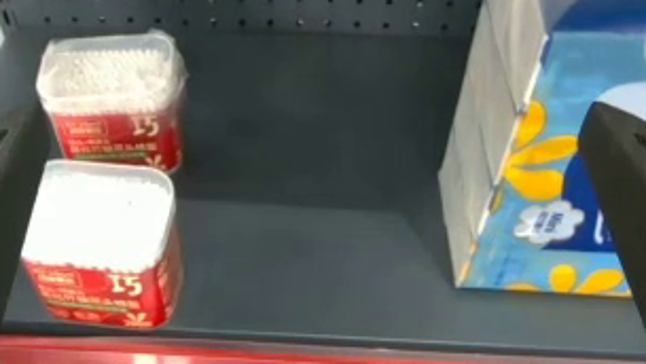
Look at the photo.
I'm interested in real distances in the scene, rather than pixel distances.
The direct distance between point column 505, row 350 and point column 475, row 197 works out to 95 millimetres.
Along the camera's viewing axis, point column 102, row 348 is 407 millimetres out.
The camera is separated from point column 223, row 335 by 413 millimetres.
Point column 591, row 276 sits 428 millimetres from the camera.
